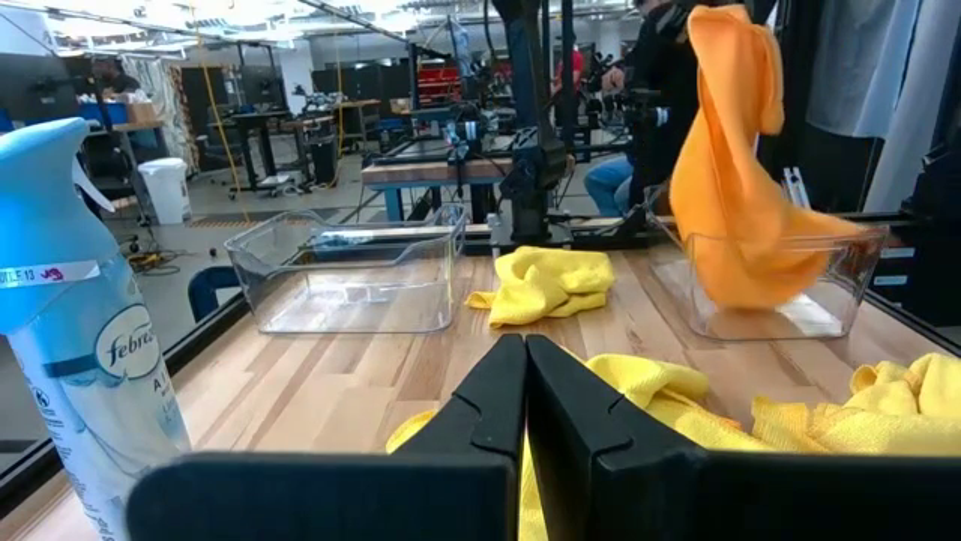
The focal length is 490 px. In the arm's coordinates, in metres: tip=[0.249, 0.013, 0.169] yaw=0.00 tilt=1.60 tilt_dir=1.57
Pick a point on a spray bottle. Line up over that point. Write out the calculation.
Spray bottle: at (75, 346)
Where the gripper would land: below the picture
Offset right in the picture ≈ -0.219 m
Offset up in the picture ≈ 0.117 m
Picture right, in the arm's axes = (cos(yaw), sin(yaw)) = (cos(0.00), sin(0.00)) = (1.000, 0.000)
Picture up, in the arm's axes = (-sin(yaw), cos(yaw)) = (0.000, 1.000)
Move = offset right * picture right + offset up * picture up = -0.219 * (1.000, 0.000) + 0.117 * (0.000, 1.000) = (-0.219, 0.117) m
Target = tip + move = (0.249, 0.013) + (-0.219, 0.117) = (0.030, 0.130) m
Length of the move = sqrt((-0.219)^2 + 0.117^2) = 0.248 m
Lined up to begin with (within 0.02 m)? 0.248 >= 0.02, so no
